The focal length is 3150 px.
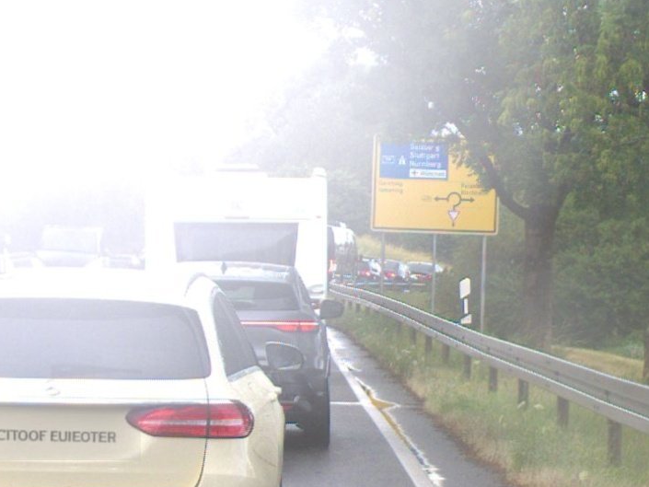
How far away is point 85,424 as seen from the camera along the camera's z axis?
1282 centimetres

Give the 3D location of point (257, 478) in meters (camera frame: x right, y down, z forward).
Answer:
(-0.28, 0.95, 12.86)

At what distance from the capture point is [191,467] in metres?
12.8

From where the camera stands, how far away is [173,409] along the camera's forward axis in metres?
12.8

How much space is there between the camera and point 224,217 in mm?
38953

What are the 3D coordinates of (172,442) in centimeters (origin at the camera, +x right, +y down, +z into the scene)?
(-62, 80, 1282)

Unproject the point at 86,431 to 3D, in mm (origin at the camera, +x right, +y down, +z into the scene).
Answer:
(-968, 760, 12821)

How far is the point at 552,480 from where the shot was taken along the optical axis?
70.4 ft

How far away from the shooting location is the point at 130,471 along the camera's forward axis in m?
12.8

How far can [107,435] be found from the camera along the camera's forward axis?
12815 mm

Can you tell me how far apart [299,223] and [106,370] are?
26209 millimetres

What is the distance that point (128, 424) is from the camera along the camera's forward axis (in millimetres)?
12828

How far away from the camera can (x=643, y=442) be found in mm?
22591
